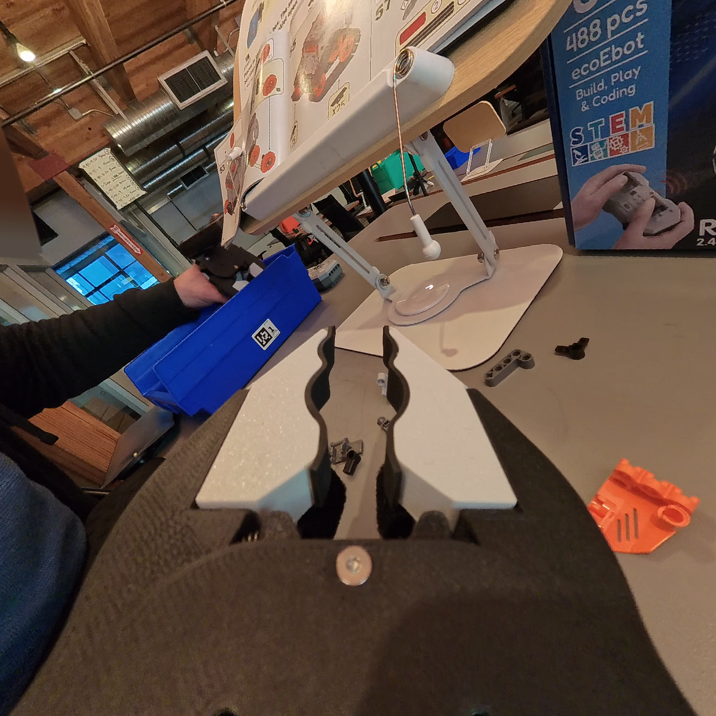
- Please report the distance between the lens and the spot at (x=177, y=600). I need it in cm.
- Estimated at 4.5 centimetres.
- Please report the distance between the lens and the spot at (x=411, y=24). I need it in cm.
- Estimated at 15.8 centimetres.
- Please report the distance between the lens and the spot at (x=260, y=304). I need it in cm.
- Estimated at 44.1 centimetres.
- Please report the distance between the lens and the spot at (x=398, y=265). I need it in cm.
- Estimated at 46.3 centimetres.
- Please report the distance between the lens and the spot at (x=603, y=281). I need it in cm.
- Estimated at 21.7 centimetres.
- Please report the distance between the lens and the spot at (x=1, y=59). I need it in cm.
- Estimated at 261.8 centimetres.
